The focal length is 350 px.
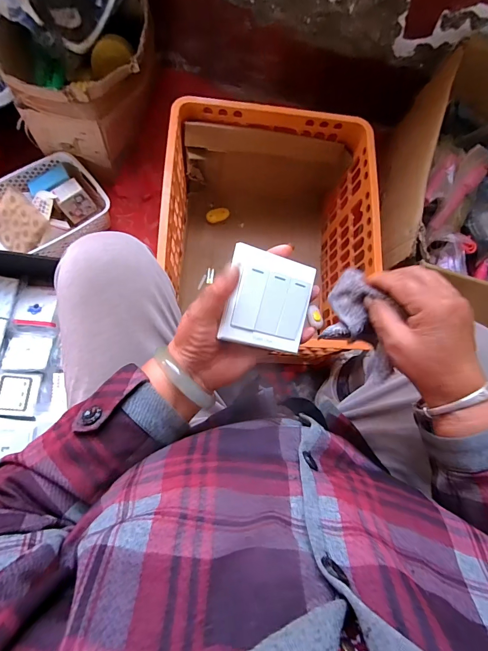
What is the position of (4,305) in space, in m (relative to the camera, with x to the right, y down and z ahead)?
(-0.494, -0.041, 0.712)

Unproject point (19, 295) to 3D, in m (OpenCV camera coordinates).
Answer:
(-0.473, -0.063, 0.727)

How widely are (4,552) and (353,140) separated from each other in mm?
832

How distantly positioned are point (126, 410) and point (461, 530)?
268 mm

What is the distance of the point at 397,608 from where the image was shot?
6.72 inches

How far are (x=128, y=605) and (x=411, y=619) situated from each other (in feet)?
0.442

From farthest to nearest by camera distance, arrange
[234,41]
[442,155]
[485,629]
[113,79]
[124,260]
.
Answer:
[234,41]
[442,155]
[113,79]
[124,260]
[485,629]

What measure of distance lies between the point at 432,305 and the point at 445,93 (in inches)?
27.76

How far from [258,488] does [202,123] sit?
693 millimetres

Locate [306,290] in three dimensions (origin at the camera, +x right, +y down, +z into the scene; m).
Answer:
(0.058, -0.033, 0.325)

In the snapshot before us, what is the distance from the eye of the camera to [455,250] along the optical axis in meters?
0.754

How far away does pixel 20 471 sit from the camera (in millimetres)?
274

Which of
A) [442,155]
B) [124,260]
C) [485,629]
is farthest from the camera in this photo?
[442,155]

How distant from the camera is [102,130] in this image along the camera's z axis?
0.742 meters

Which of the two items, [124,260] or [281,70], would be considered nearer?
[124,260]

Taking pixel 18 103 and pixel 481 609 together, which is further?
pixel 18 103

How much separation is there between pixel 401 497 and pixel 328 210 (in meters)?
0.763

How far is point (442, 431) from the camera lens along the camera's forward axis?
0.927ft

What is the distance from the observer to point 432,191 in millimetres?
741

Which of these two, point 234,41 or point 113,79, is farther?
point 234,41

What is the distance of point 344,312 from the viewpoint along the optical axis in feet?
1.099

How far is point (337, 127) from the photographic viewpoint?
0.704m

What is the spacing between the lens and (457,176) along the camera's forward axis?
0.733m
